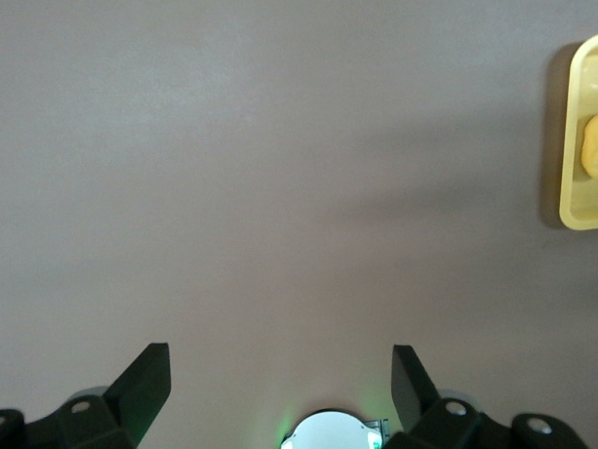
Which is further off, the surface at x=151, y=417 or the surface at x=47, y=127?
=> That's the surface at x=47, y=127.
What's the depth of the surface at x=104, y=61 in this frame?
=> Roughly 20.6in from the viewpoint.
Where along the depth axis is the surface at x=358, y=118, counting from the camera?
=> Estimated at 20.8in.
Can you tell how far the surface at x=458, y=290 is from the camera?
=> Approximately 23.3in.
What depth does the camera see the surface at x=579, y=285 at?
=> I'd say 22.8in.
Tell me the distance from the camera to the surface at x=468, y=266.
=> It's roughly 22.9in from the lens.
